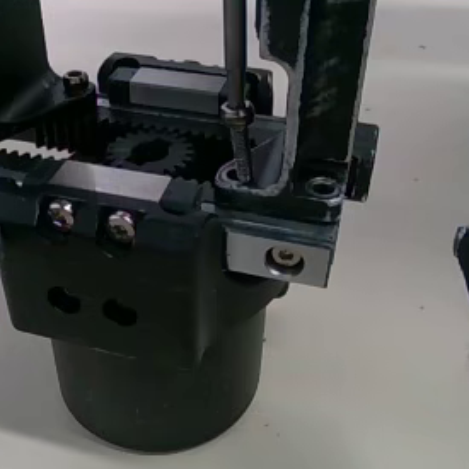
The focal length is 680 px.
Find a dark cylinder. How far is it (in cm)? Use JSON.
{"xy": [140, 405], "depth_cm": 13.3}
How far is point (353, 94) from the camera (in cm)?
9.5
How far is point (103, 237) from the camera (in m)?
0.101
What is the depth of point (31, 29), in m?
0.124
